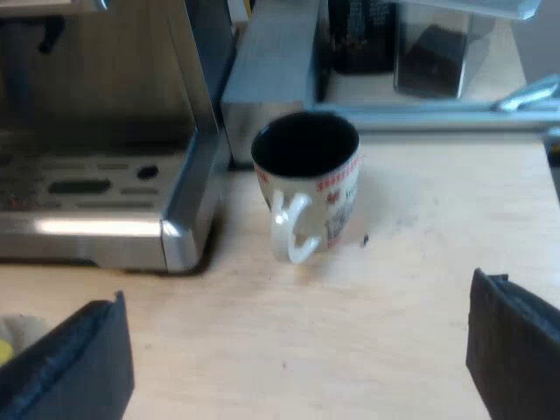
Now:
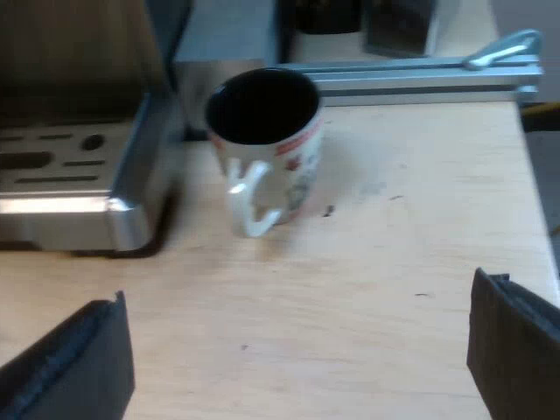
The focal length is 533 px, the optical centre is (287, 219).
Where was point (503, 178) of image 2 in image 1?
[532, 214]
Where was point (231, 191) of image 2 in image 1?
[274, 220]
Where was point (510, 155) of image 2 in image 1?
[539, 193]
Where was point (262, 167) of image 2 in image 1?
[304, 200]
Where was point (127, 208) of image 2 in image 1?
[178, 232]
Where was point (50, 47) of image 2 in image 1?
[113, 85]
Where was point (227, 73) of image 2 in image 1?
[271, 112]
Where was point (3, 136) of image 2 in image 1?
[65, 164]
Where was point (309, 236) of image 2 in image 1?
[345, 264]
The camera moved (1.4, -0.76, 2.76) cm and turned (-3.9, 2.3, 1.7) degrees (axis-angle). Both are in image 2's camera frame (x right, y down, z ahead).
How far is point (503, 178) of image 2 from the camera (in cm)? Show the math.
Match in image 1: (532, 214)
Lens distortion: small
With the camera's turn undone = (532, 214) rotated by (3.9, -2.3, -1.7) degrees = (507, 171)
Parallax in y = 171 - 178 = -7 px, too small to triangulate
Estimated depth ≈ 44.3 cm
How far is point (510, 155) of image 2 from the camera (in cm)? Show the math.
Match in image 1: (539, 193)
Lens distortion: small
With the camera's turn undone = (539, 193) rotated by (3.9, -2.3, -1.7) degrees = (513, 150)
Parallax in y = 150 - 155 = -5 px, too small to triangulate
Estimated depth ≈ 45.9 cm
